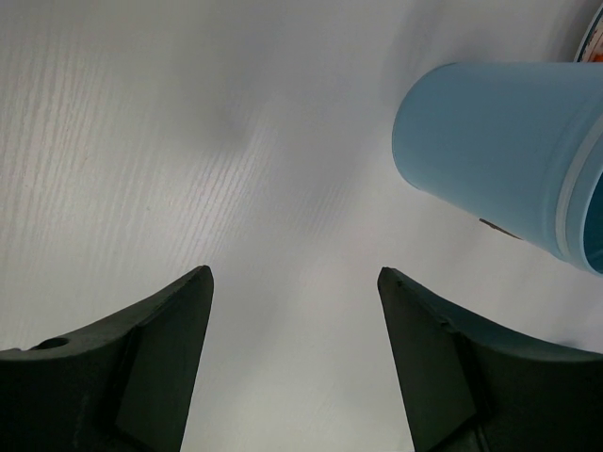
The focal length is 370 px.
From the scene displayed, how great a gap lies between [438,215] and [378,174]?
0.082 metres

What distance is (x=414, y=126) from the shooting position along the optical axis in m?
0.268

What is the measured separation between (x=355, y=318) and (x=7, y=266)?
277 mm

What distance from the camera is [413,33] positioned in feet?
0.862

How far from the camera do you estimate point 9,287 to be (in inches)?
9.31

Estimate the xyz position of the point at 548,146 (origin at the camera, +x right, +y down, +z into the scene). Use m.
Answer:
(0.120, -0.040, 0.177)

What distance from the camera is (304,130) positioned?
26.4cm

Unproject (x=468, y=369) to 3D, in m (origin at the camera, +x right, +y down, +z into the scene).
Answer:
(0.034, 0.029, 0.075)

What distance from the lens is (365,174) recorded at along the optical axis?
11.64 inches

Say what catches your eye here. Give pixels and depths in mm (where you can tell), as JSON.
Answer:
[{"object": "red-rimmed plate", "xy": [592, 38]}, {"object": "box", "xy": [490, 151], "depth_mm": 208}]

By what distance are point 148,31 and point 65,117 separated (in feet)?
0.226

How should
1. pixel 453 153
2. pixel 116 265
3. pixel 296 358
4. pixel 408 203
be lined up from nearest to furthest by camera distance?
pixel 453 153 < pixel 116 265 < pixel 408 203 < pixel 296 358

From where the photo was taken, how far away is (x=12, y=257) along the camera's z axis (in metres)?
0.230

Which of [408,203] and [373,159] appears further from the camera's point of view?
[408,203]

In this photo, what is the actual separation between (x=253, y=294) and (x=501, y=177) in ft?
0.656

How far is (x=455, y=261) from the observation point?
37.4cm

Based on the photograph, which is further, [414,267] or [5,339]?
[414,267]

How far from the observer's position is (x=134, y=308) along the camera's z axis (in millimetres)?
101
